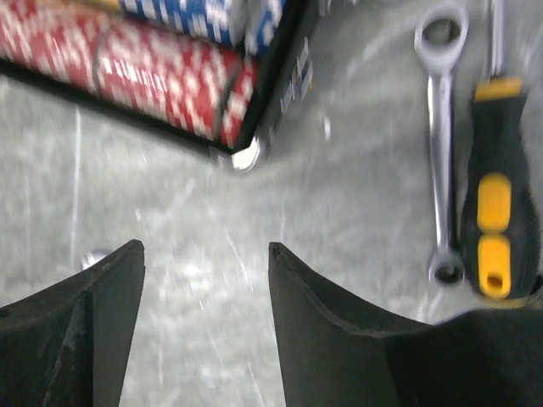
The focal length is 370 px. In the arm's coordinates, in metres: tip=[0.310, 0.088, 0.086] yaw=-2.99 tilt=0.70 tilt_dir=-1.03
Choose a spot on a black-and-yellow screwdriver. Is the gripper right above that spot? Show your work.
Black-and-yellow screwdriver: pixel (498, 195)
Spot straight below the gripper: (249, 205)
Offset right in the picture ~ 0.117 m
Offset up in the picture ~ 0.019 m
Picture right, in the arm's axes = (cos(yaw), sin(yaw)) = (cos(-2.99), sin(-2.99)) = (-0.989, -0.151)
Picture up, in the arm's axes = (-sin(yaw), cos(yaw)) = (0.151, -0.989)
Move = offset right * picture right + offset up * picture up = 0.117 * (-0.989, -0.151) + 0.019 * (0.151, -0.989) = (-0.113, -0.036) m
Goal = tip + move = (0.310, 0.088) + (-0.113, -0.036) = (0.197, 0.052) m
Length of the move = sqrt((-0.113)**2 + (-0.036)**2) = 0.119 m
Lined up (within 0.02 m)? 0.119 >= 0.02, so no
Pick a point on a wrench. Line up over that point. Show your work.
Wrench: pixel (442, 127)
Spot straight below the gripper: (249, 205)
Offset right in the picture ~ 0.096 m
Offset up in the picture ~ 0.047 m
Picture right, in the arm's axes = (cos(yaw), sin(yaw)) = (cos(-2.99), sin(-2.99)) = (-0.989, -0.151)
Picture up, in the arm's axes = (-sin(yaw), cos(yaw)) = (0.151, -0.989)
Move = offset right * picture right + offset up * picture up = 0.096 * (-0.989, -0.151) + 0.047 * (0.151, -0.989) = (-0.088, -0.061) m
Goal = tip + move = (0.310, 0.088) + (-0.088, -0.061) = (0.222, 0.027) m
Length of the move = sqrt((-0.088)**2 + (-0.061)**2) = 0.107 m
Already lined up (within 0.02 m)? 0.107 >= 0.02, so no
